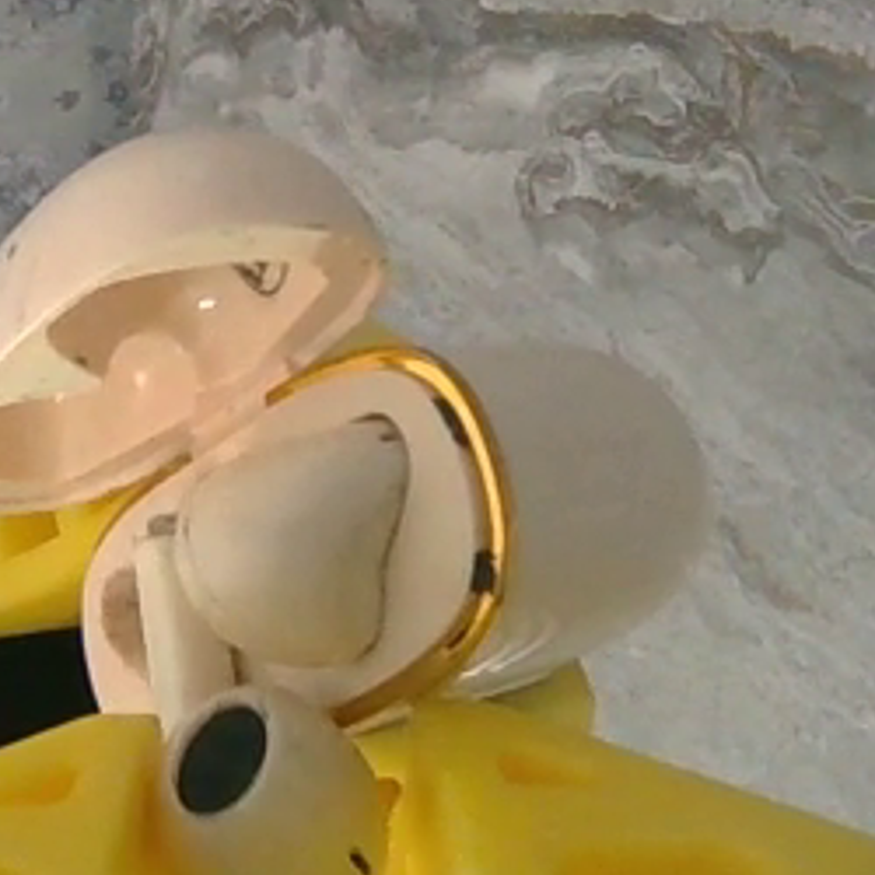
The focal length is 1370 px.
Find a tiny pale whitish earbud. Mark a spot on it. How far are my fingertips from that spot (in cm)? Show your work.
Where the fingertips would meet: pixel (286, 771), depth: about 9.3 cm
Tiny pale whitish earbud: pixel (285, 530), depth: about 8.4 cm
Forward = object depth - fingertip depth = 8.4 - 9.3 = -0.9 cm
Right of the fingertips: about 0.0 cm
Down from the fingertips: about -1.8 cm
Total distance = sqrt(forward^2 + right^2 + down^2) = sqrt((-0.9)^2 + 0.0^2 + (-1.8)^2) = 2.0 cm
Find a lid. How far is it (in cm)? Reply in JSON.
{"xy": [201, 260], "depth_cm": 8.6}
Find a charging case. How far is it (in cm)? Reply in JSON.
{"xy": [169, 323], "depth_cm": 10.1}
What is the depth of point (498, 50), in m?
0.464
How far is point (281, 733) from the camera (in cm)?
8.1
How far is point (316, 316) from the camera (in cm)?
9.5
